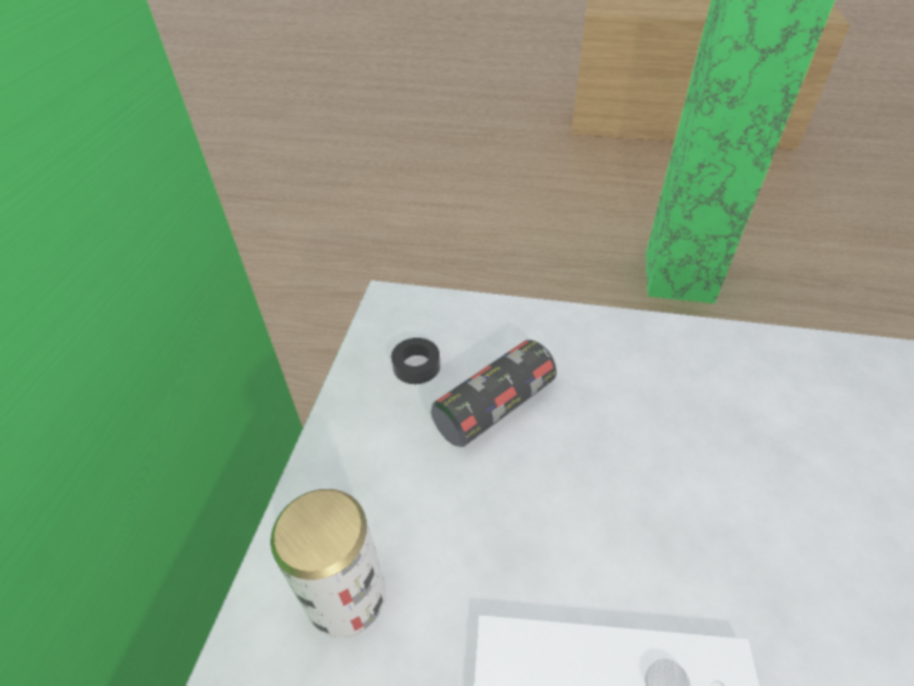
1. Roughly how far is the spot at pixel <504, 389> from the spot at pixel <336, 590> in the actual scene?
0.25 m.
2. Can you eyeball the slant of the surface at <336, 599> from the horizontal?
90 degrees.
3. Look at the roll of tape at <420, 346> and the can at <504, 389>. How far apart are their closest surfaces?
0.05 m.
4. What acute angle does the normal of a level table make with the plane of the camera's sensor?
46 degrees.
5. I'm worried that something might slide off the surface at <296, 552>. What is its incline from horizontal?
0 degrees.
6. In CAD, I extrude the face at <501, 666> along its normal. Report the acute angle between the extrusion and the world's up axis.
0 degrees.
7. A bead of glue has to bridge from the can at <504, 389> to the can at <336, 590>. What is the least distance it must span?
0.13 m.
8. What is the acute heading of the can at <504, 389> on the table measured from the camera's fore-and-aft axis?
51 degrees.
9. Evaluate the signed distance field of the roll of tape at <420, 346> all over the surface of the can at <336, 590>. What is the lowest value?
0.20 m.
